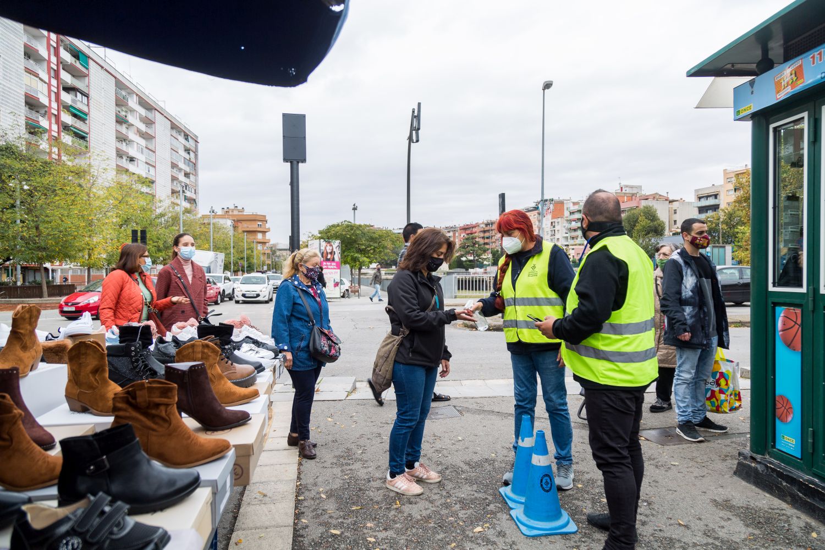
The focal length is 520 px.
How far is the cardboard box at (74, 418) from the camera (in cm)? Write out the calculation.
Edge pixels: (37, 417), (111, 422)
Physical size ~ 33.4 cm
Apparent size = sqrt((111 - 37)**2 + (422 - 417)**2) = 74 px
Distance from the camera = focal length * physical size / apparent size = 520 * 33.4 / 74 = 234.7 cm
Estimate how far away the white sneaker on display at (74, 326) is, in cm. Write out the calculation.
Edge pixels: (60, 329), (93, 324)
Physical size ~ 21.2 cm
Apparent size = sqrt((93 - 60)**2 + (329 - 324)**2) = 33 px
Distance from the camera = focal length * physical size / apparent size = 520 * 21.2 / 33 = 334.1 cm
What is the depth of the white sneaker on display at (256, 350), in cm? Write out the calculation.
Edge pixels: (241, 346), (274, 356)
Physical size ~ 26.4 cm
Apparent size = sqrt((274 - 241)**2 + (356 - 346)**2) = 34 px
Distance from the camera = focal length * physical size / apparent size = 520 * 26.4 / 34 = 403.8 cm
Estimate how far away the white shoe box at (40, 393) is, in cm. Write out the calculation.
Edge pixels: (40, 362), (40, 416)
Physical size ~ 27.2 cm
Apparent size = 416 - 362 = 54 px
Distance from the camera = focal length * physical size / apparent size = 520 * 27.2 / 54 = 261.9 cm
